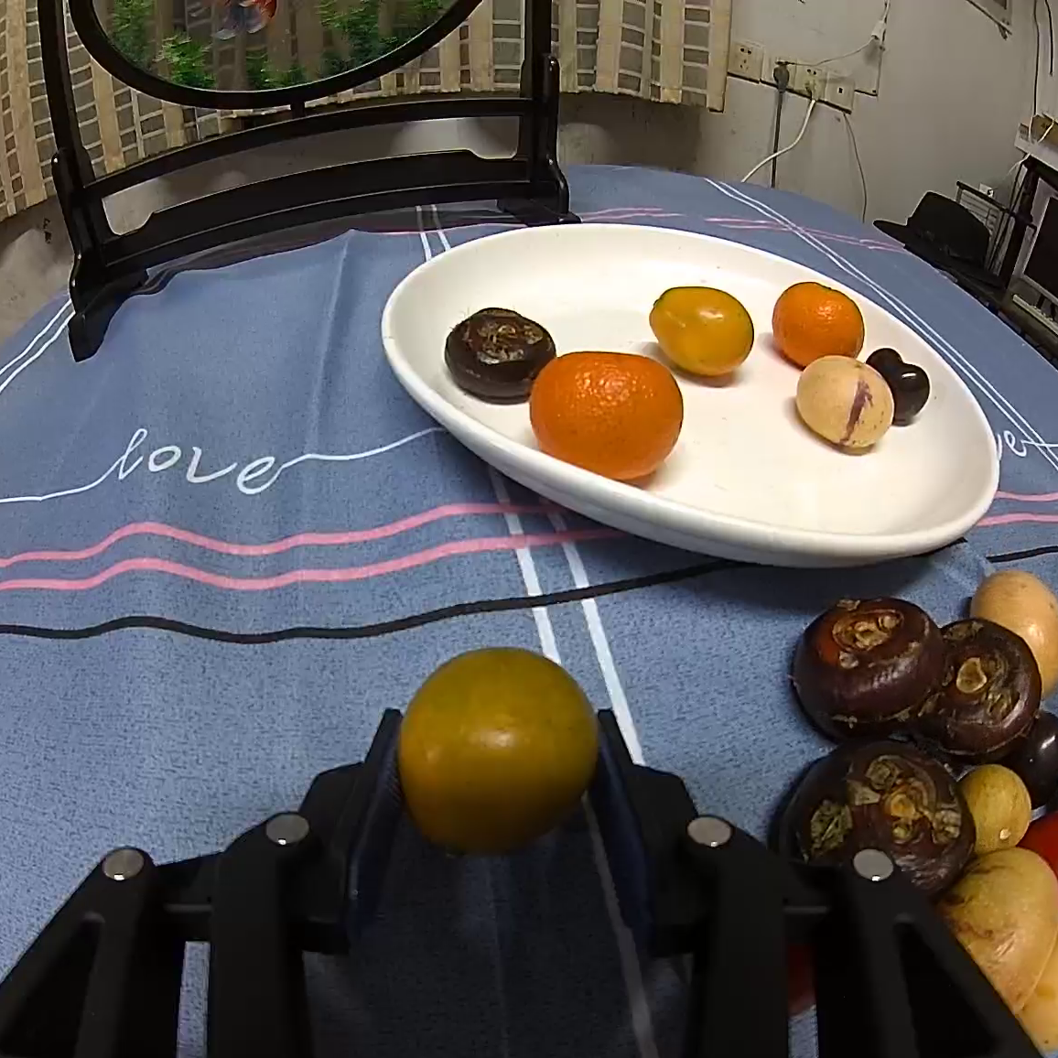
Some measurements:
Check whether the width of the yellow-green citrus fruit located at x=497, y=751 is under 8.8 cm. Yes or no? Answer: Yes
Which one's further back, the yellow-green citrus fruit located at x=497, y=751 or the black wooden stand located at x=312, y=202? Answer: The black wooden stand
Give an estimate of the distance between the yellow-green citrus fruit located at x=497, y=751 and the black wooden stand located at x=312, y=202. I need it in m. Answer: About 0.40 m
